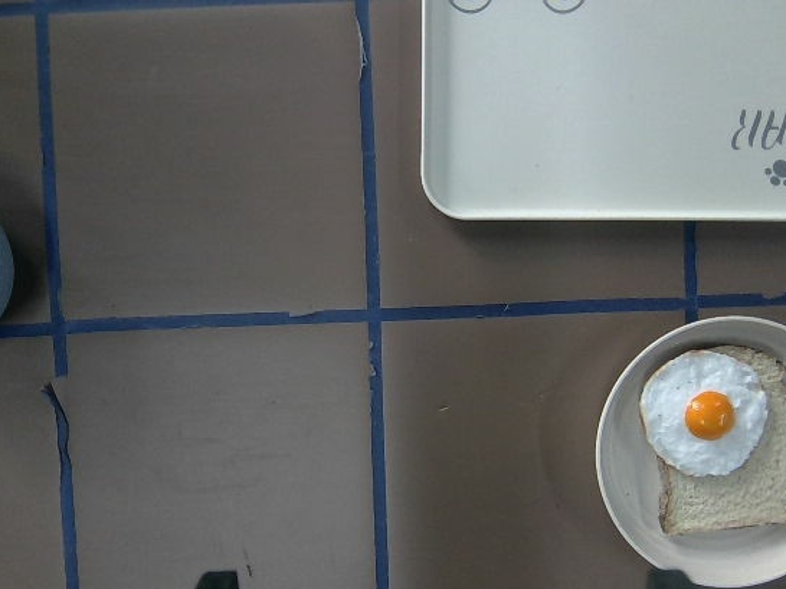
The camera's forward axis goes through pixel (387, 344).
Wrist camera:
Prompt: To reach the bread, what x, y, z offset in inches should be added to the fingertip position? Axes are the camera's: x right, y down, z forward.
Response: 10.6, 2.0, 13.1

Prompt: In the camera frame (x right, y down, z forward), what are the coordinates of the fried egg if the origin is placed at the point where the gripper's fingertips meet? Use inches.
Response: 8.4, -0.7, 12.5

